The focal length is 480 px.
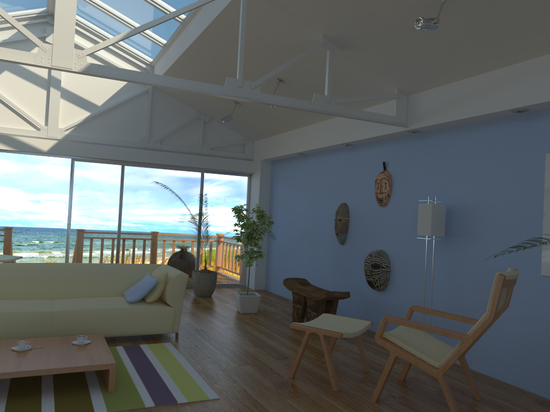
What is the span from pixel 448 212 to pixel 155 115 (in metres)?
5.01

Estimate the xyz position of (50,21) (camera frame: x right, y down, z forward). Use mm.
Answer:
(-3285, -2696, 6961)

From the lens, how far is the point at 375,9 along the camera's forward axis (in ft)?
12.4

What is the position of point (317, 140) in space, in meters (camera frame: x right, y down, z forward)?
(0.57, -0.88, 6.42)

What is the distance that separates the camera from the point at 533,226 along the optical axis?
374cm

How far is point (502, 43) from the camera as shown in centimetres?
357

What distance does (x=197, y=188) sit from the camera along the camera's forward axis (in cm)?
797

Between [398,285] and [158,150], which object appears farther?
[158,150]

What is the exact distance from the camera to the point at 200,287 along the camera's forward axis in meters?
7.02

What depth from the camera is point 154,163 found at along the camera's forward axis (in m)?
7.62

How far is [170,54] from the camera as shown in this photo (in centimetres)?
660

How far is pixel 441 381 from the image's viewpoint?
3.07 meters

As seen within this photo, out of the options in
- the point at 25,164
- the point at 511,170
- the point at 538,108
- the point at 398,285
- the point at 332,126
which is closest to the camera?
the point at 538,108

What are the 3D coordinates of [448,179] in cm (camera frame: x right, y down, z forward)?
(166, -25, 455)

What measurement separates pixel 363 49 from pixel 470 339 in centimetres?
269

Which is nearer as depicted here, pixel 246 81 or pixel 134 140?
pixel 246 81

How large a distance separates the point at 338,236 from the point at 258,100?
8.27 feet

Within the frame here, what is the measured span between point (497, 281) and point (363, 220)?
284cm

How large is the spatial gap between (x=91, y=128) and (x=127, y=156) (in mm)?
666

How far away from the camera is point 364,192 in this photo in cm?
574

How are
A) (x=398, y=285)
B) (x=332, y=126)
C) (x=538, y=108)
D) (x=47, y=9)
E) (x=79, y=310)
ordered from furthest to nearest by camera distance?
(x=47, y=9), (x=332, y=126), (x=398, y=285), (x=79, y=310), (x=538, y=108)

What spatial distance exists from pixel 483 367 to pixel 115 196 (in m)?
5.61

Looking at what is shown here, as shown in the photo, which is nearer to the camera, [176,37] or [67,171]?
[176,37]
